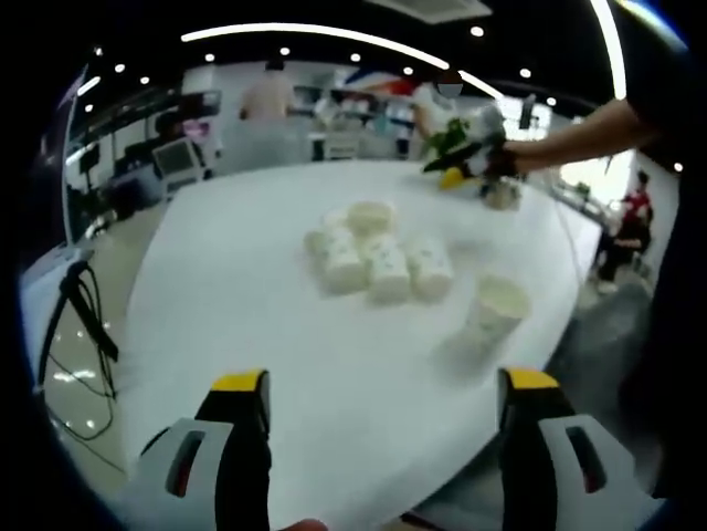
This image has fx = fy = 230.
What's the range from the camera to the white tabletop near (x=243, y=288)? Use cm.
31.2
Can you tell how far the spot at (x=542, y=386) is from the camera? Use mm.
77
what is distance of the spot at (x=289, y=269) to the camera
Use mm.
361
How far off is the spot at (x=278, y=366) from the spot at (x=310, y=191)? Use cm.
58.7
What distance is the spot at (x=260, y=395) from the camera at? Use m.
0.082
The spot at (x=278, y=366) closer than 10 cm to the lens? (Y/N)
N
